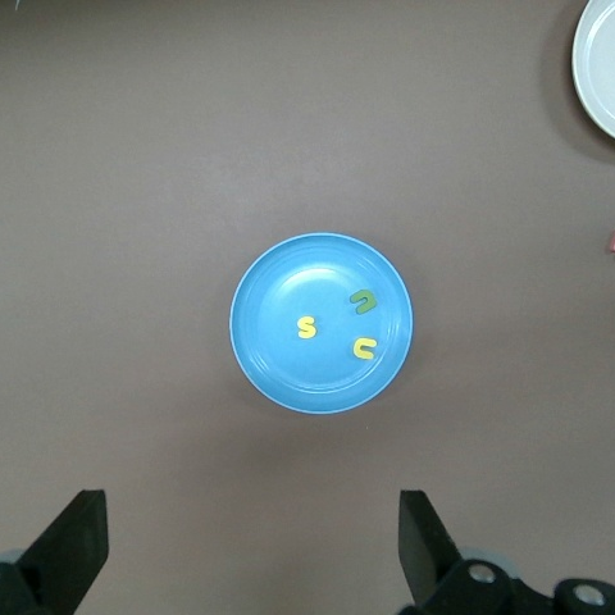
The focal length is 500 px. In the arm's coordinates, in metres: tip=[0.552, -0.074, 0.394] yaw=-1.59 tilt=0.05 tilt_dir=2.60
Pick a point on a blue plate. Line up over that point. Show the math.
Blue plate: at (320, 310)
Where the gripper would land: (285, 323)
Gap right in the image ≈ 0.039 m
Gap up in the image ≈ 0.014 m
Image right, in the arm's axes = (cos(yaw), sin(yaw)) = (cos(-1.59), sin(-1.59)) = (-0.019, -1.000)
Image up, in the arm's axes = (-sin(yaw), cos(yaw)) = (1.000, -0.019)
Move = gap right * image right + gap up * image up = 0.039 * (-0.019, -1.000) + 0.014 * (1.000, -0.019) = (0.013, -0.039) m
Goal = tip + move = (0.552, -0.074) + (0.013, -0.039) = (0.565, -0.113) m
Length of the move = sqrt(0.013^2 + (-0.039)^2) = 0.041 m
Lined up before moving (within 0.02 m)? 0.041 >= 0.02, so no
